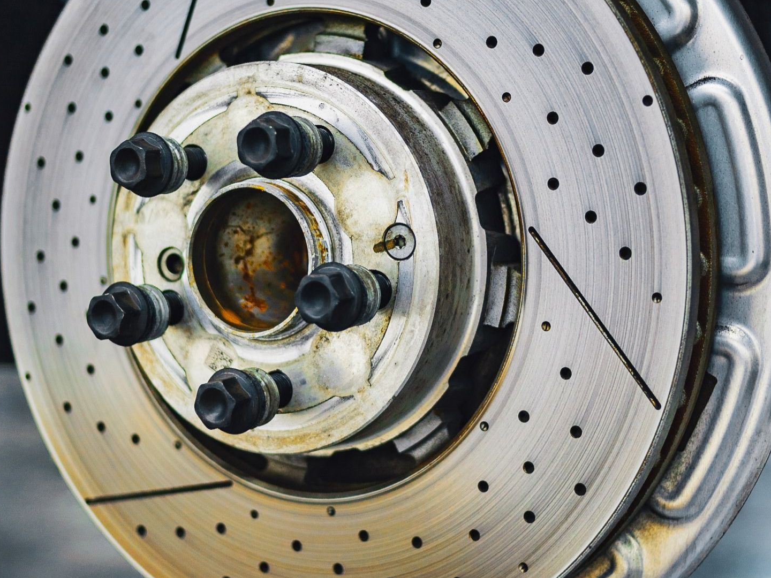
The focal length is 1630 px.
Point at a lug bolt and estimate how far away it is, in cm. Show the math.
Position in the image: (342, 296)
Opposite edges: (295, 302), (391, 290)
Size in pixels = sqrt((391 - 295)^2 + (302 - 290)^2) = 97 px
True size: about 4.0 cm
Distance from the camera = focal length * true size / size in pixels = 1630 * 4.0 / 97 = 67.2 cm
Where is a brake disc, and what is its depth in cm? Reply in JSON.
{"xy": [459, 229], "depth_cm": 71.7}
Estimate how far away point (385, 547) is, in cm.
76.0
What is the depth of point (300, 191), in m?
0.71
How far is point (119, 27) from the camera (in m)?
0.81
